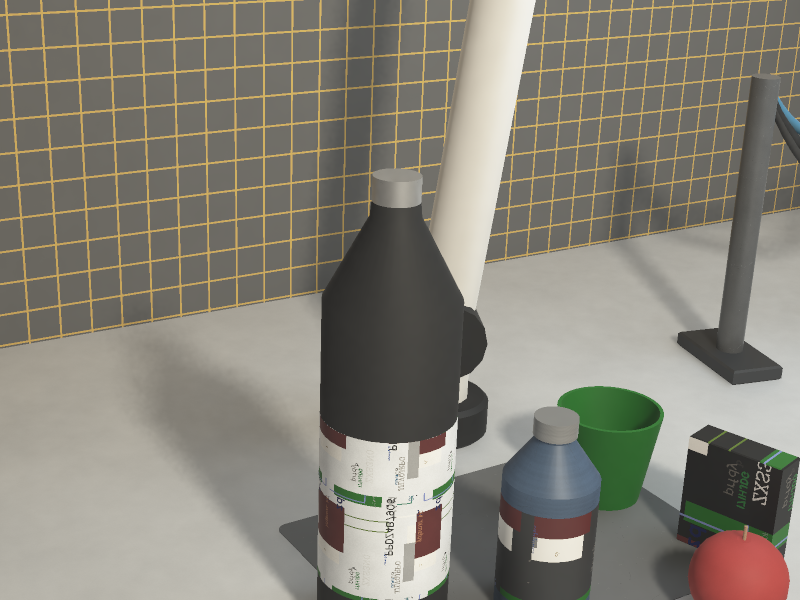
For this image, is the camera closer to the box at [736, 488] or not, when compared with the bottle at [388, 406]? No.
Is the cup at [616, 448] in front of the spot at pixel [561, 486], as seen from the camera? No.
how far away is the bottle at [388, 406] from the cup at [616, 448] Approximately 283 mm.
Estimate the distance between the camera and the spot at pixel [414, 44]. Approximately 1435 mm.
Distance between the box at [736, 488] and the spot at pixel [782, 571] please Approximately 89 mm.
Range to the spot at pixel [263, 527]? Approximately 1012 mm.
Tell me the distance from the viewpoint to the spot at pixel [471, 298]. Approximately 1113 mm.
